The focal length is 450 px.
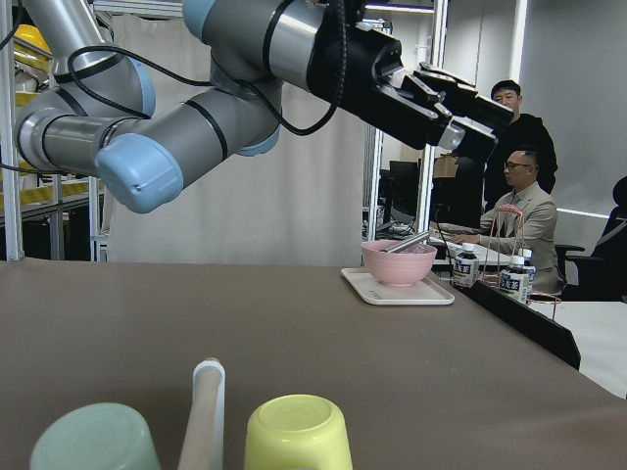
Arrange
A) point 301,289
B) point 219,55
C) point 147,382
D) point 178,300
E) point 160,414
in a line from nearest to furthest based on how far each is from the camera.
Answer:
point 219,55
point 160,414
point 147,382
point 178,300
point 301,289

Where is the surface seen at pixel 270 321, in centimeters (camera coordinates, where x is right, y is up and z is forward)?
(-8.5, -17.1, 87.7)

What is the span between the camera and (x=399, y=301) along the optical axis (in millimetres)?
1016

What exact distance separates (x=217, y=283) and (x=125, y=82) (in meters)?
0.60

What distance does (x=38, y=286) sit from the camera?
103.3cm

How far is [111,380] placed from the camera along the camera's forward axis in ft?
2.05

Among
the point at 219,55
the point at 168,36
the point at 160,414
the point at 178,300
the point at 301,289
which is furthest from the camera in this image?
the point at 168,36

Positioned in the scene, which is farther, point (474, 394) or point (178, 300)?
point (178, 300)

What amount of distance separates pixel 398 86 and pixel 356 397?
0.41m

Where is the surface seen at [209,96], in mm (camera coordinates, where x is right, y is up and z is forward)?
(-106, 137, 454)

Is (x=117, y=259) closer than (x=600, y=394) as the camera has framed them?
No

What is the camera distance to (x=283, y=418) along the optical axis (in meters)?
0.26

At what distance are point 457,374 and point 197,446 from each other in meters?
0.56

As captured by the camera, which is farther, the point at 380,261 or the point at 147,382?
the point at 380,261

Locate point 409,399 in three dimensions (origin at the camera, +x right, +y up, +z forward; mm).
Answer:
(128, -224, 609)

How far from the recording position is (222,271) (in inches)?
49.23

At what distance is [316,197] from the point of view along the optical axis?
1.95 metres

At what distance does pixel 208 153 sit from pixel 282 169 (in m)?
1.48

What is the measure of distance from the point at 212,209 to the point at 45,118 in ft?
4.32

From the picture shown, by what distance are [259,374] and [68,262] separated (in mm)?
865

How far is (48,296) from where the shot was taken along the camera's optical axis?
972 mm

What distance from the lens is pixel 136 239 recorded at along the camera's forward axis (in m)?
1.87

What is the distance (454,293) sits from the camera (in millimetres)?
1128
